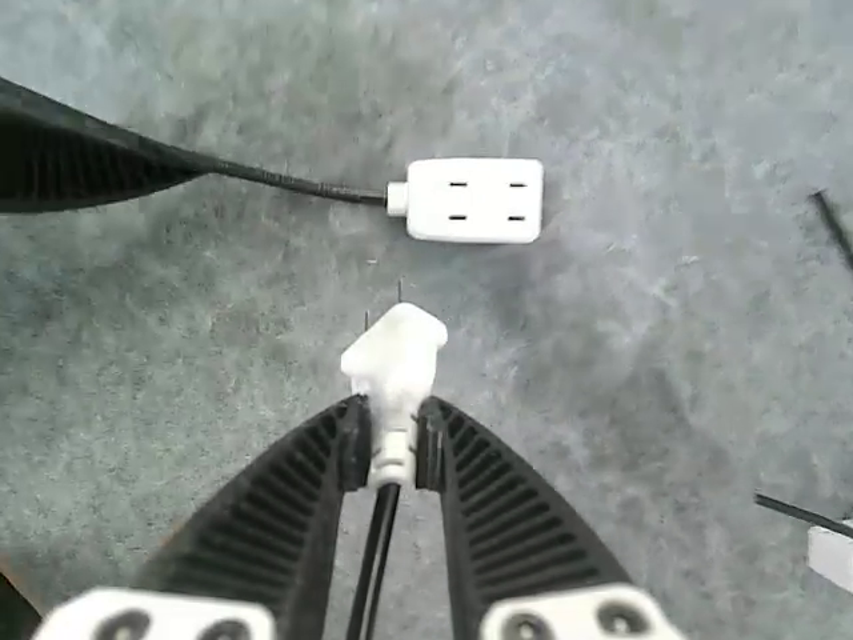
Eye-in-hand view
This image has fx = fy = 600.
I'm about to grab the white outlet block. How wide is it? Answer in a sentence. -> The estimated width of the white outlet block is 3.1 centimeters.
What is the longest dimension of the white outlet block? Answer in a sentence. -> The longest visible dimension of the white outlet block is 5.9 centimeters.
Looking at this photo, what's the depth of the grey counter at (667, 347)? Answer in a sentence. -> The z-distance from the camera to the grey counter is 25.8 centimeters.
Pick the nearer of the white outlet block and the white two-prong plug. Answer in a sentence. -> From the camera's viewpoint, the closer of the white outlet block and the white two-prong plug is the white two-prong plug.
